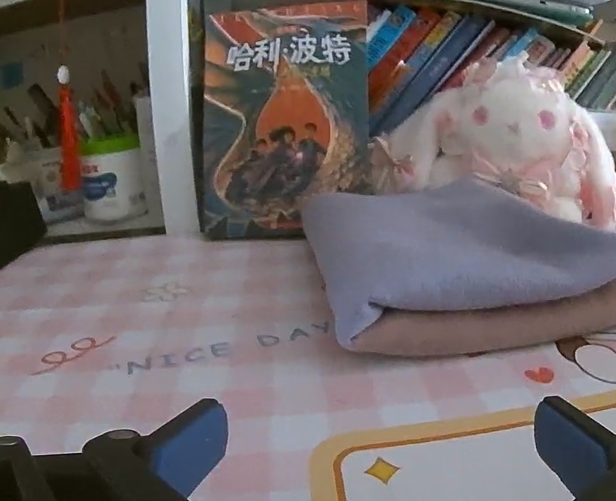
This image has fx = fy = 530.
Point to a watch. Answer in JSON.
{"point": null}
I want to know how far the folded lilac garment at (466, 256) is from the camera. In cm, please. Answer in JSON.
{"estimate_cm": 29.0}
need distance the large upright book at (286, 115) to the surface at (129, 199)
In cm, please. Answer in JSON.
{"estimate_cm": 23.8}
How far does the surface at (362, 338) lie from the point of view of this shot in cm? Answer in JSON.
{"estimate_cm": 27.6}
Locate a folded dusty-pink garment and estimate the distance from the camera (cm). Answer in JSON.
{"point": [508, 323], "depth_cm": 28.2}
Could you tell me how far apart the pink checked desk mat at (113, 355) and the surface at (27, 351) really are in cm? Answer in JSON.
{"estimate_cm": 7.1}
